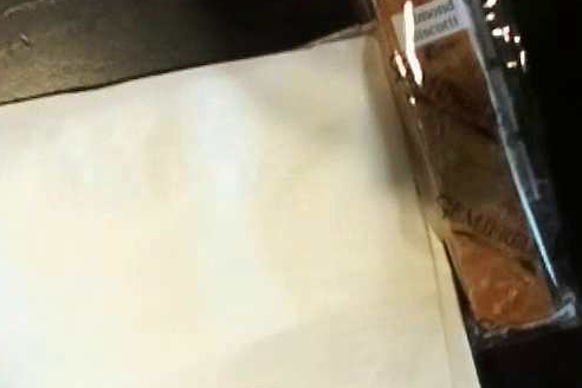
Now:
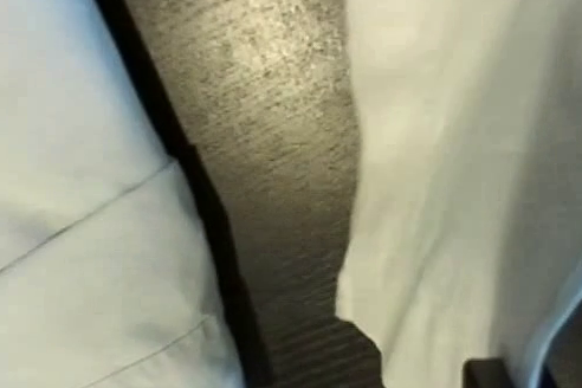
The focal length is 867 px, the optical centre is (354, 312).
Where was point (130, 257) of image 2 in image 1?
out of view
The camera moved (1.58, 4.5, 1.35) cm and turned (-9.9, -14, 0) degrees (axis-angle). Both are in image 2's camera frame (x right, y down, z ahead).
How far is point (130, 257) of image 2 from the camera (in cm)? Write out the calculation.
Match in image 1: out of view, so can't triangulate
Estimated depth ≈ 30.2 cm
